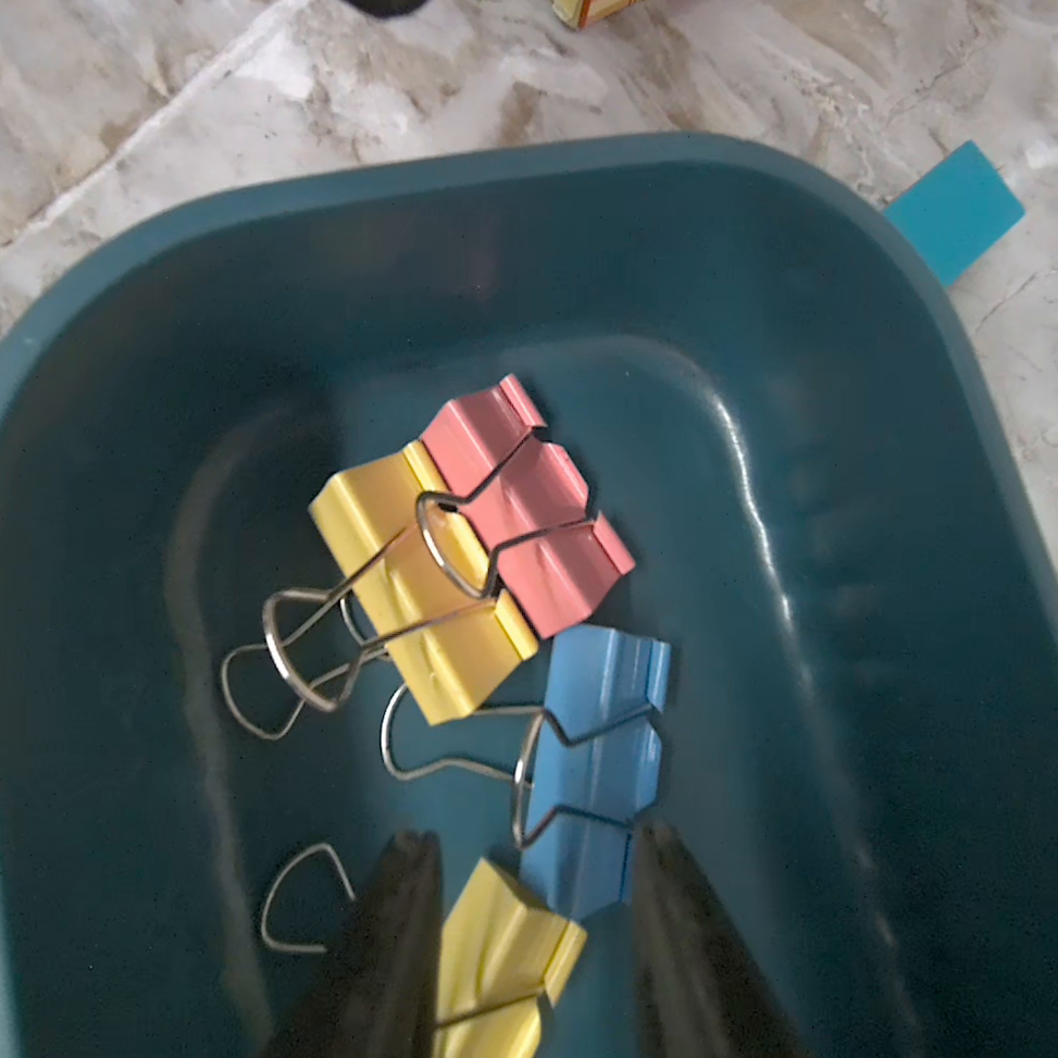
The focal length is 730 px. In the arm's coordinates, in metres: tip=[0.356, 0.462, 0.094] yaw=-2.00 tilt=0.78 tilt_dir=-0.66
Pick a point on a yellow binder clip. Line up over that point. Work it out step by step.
Yellow binder clip: pixel (502, 953)
Spot straight below the gripper: (472, 789)
Error right in the picture ~ 0.005 m
Error up in the picture ~ -0.024 m
Picture right, in the arm's axes = (cos(yaw), sin(yaw)) = (cos(-2.00), sin(-2.00)) = (-0.416, -0.909)
Picture up, in the arm's axes = (-sin(yaw), cos(yaw)) = (0.909, -0.416)
Move = error right * picture right + error up * picture up = 0.005 * (-0.416, -0.909) + (-0.024) * (0.909, -0.416) = (-0.024, 0.005) m
Goal = tip + move = (0.356, 0.462) + (-0.024, 0.005) = (0.332, 0.467) m
Distance to move = sqrt((-0.024)**2 + 0.005**2) = 0.025 m
Lined up to begin with (within 0.02 m)? 0.025 >= 0.02, so no
